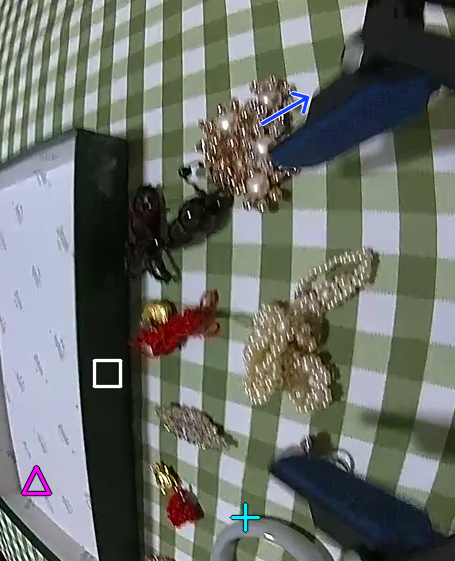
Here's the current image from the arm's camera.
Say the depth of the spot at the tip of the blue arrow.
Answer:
approx. 5.7 inches
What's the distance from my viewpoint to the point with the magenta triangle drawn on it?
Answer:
approx. 12.4 inches
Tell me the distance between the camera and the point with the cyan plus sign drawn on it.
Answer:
approx. 6.8 inches
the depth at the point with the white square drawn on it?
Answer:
approx. 7.9 inches
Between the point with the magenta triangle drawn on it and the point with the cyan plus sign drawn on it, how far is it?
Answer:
approx. 10.0 inches
